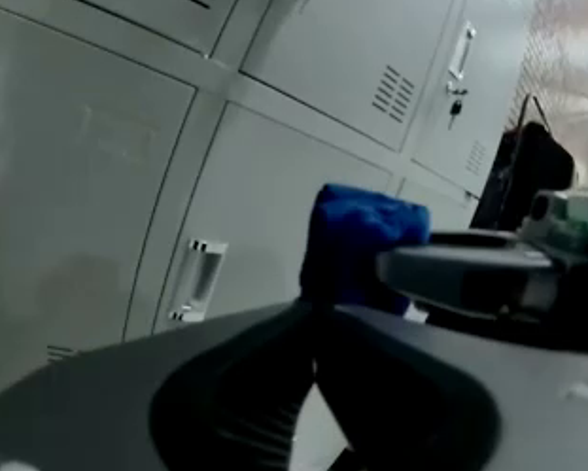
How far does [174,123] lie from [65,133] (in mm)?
97

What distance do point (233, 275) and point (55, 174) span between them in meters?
0.212

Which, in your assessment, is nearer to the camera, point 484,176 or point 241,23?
point 241,23

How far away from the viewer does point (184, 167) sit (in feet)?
0.851

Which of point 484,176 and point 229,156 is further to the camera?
point 484,176

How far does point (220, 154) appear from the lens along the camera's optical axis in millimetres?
270

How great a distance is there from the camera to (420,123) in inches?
14.99

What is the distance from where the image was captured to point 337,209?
0.506 ft

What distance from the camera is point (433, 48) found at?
33.2 cm

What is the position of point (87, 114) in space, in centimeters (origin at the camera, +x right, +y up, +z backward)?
(-17.8, 9.4, -20.0)

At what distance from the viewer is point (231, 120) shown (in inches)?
10.21

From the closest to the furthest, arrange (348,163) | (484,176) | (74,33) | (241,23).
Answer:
(74,33), (241,23), (348,163), (484,176)

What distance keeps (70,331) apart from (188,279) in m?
0.145

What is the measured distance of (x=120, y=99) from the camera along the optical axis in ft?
0.677

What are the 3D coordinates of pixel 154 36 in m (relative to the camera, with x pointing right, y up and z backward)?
(-0.125, 0.164, -0.194)

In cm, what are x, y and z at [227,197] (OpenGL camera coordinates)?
(-7.0, 3.8, -29.4)

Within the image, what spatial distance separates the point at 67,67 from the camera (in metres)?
0.174

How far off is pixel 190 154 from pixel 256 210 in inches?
3.82

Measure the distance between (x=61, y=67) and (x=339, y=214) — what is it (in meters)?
0.249

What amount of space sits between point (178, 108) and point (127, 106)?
4.5 centimetres

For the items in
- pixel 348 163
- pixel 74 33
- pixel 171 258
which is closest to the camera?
pixel 74 33

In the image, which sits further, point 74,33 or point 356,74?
point 356,74

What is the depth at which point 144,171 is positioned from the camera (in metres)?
0.244
